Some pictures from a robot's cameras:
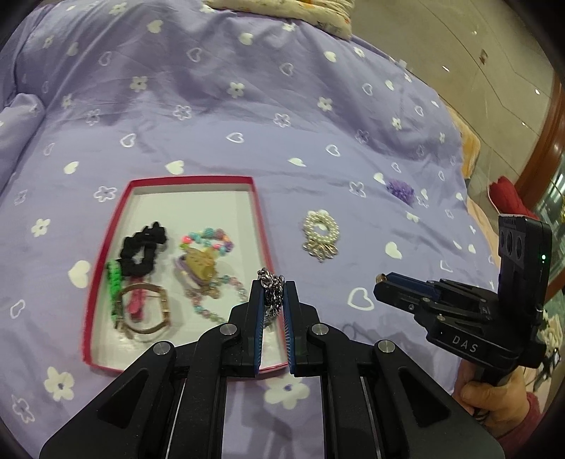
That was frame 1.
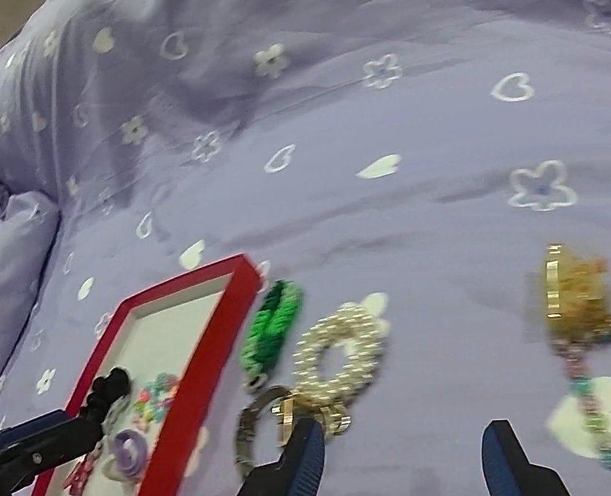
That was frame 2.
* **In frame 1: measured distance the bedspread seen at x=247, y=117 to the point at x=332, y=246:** 36.9 cm.
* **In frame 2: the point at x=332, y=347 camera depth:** 25.5 cm.
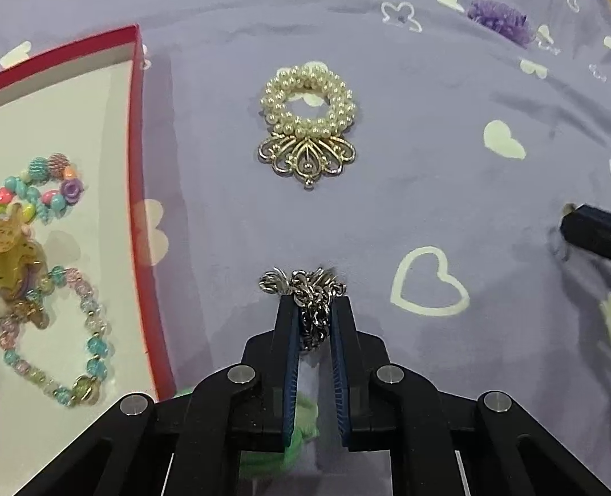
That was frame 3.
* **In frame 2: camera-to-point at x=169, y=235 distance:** 53.3 cm.
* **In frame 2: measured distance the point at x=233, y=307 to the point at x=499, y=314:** 19.9 cm.
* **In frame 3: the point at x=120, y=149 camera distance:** 17.6 cm.
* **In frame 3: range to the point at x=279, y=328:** 10.3 cm.
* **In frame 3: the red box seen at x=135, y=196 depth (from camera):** 14.2 cm.
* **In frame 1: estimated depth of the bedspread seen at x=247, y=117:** 47.2 cm.
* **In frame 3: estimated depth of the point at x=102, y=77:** 20.2 cm.
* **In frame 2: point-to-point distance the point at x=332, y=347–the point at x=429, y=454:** 9.7 cm.
